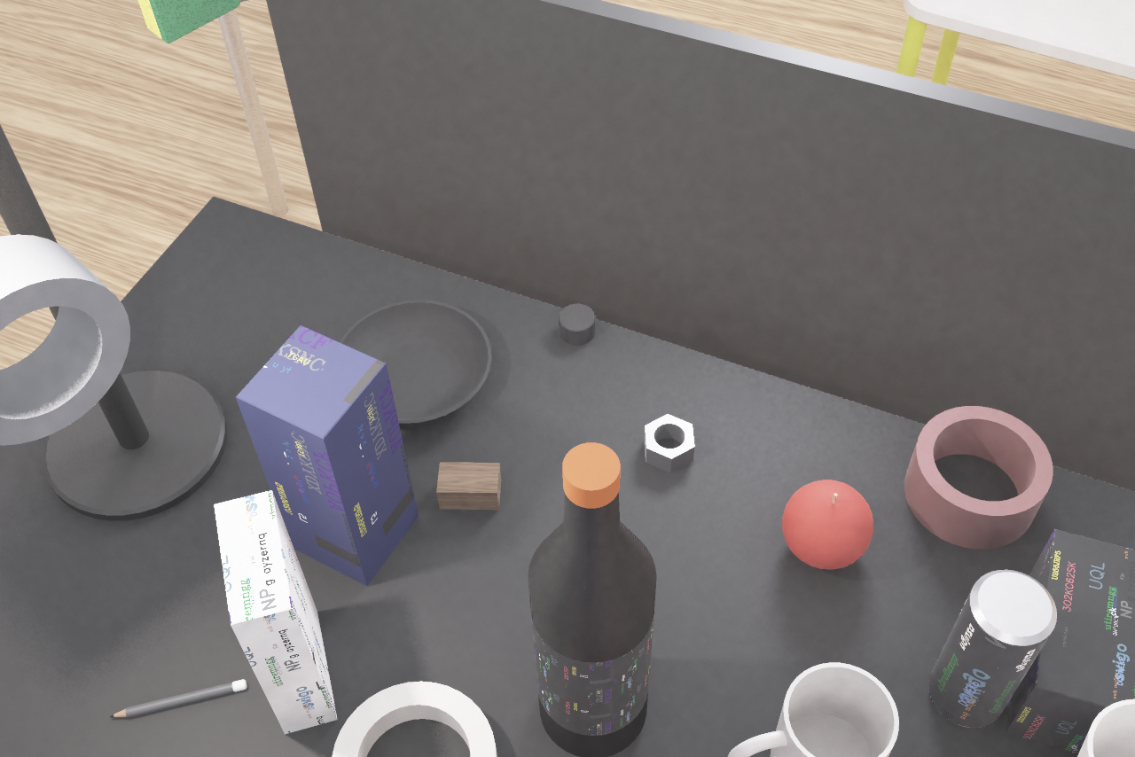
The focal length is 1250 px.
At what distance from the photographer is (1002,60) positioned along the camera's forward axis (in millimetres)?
2402

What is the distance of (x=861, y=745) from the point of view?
85.9 cm

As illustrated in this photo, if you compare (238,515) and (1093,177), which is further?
(1093,177)

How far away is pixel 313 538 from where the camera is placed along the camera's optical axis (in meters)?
0.931

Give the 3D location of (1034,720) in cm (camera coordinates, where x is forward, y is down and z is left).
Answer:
(84.0, 23.0, -31.4)

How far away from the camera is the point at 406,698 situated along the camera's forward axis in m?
0.865

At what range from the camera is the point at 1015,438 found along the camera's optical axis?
968 millimetres

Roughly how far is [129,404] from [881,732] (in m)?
0.610

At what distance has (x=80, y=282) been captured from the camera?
69.3 cm

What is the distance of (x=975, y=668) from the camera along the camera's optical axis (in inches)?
31.69

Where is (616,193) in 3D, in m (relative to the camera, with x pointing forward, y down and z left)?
(1.212, -0.179, -0.048)

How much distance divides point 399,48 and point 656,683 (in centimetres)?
64.8

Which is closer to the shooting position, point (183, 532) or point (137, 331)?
point (183, 532)

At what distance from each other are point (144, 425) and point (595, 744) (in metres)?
0.450

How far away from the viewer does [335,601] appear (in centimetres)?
93.9

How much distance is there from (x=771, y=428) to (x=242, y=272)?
50.3 centimetres

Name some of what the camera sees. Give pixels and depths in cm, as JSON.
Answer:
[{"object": "cylinder", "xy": [576, 324], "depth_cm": 107.8}, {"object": "bottle", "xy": [592, 613], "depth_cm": 70.7}]

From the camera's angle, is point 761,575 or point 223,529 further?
point 761,575
